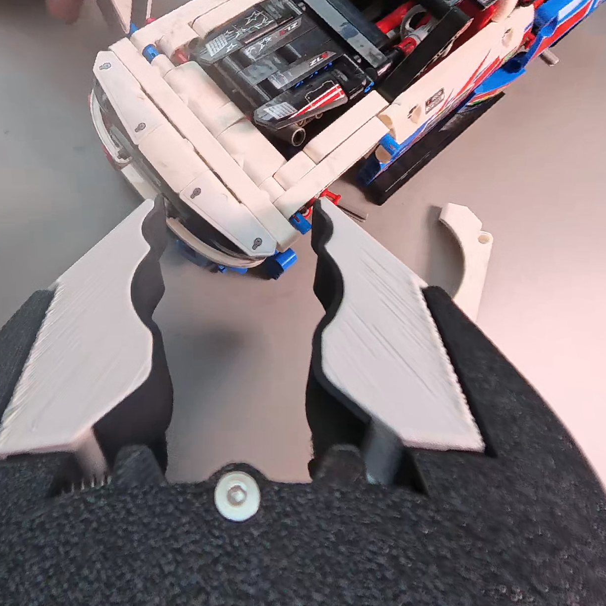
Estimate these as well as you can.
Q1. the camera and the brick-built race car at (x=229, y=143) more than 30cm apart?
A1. no

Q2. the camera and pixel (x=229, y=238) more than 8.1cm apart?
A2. yes

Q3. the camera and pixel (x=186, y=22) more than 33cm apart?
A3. no

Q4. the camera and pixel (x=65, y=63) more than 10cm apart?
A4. yes

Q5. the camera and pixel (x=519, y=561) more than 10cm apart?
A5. no

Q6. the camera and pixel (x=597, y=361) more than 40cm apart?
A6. no

